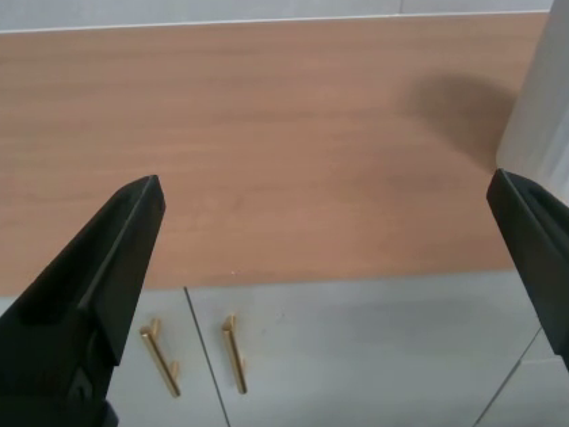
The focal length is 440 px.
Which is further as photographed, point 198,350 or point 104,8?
point 104,8

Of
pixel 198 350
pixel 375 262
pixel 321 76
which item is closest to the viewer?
pixel 375 262

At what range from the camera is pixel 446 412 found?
0.73m

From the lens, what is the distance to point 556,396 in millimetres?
722

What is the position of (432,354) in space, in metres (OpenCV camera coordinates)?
(0.188, 0.179, 0.553)

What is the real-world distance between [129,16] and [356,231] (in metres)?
0.65

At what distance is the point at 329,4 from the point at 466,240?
581 mm

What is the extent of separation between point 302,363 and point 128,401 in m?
0.26

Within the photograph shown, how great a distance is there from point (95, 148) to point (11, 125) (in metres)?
0.14

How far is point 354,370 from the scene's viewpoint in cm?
58.3

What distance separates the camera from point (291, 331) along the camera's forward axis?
493mm

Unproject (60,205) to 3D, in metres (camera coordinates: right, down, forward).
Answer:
(-0.235, -0.008, 0.465)

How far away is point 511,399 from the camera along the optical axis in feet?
2.31

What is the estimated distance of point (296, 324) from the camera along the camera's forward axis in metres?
0.48

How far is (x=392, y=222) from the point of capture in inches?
17.31

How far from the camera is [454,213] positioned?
45.0 cm

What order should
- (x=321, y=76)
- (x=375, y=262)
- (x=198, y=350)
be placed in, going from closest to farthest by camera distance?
(x=375, y=262) < (x=198, y=350) < (x=321, y=76)

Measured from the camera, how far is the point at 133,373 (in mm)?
549

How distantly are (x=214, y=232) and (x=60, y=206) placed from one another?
6.76 inches

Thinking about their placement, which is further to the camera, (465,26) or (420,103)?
(465,26)

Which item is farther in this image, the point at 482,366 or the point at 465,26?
the point at 465,26

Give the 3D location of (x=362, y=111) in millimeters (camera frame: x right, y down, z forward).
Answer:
(106, -138, 595)

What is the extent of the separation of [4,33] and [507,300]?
932 mm
